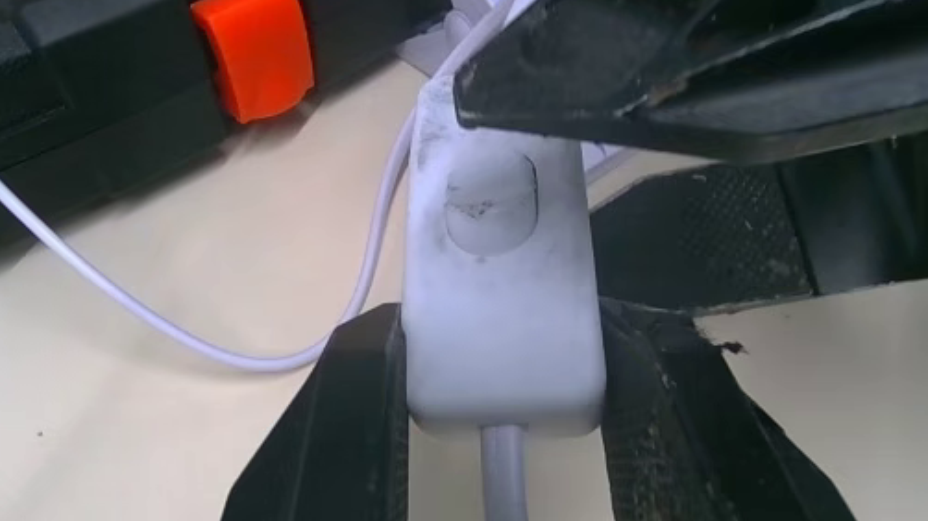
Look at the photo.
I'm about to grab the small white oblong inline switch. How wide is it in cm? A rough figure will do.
1 cm
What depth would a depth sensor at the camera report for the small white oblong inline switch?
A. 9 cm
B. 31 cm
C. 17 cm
A. 9 cm
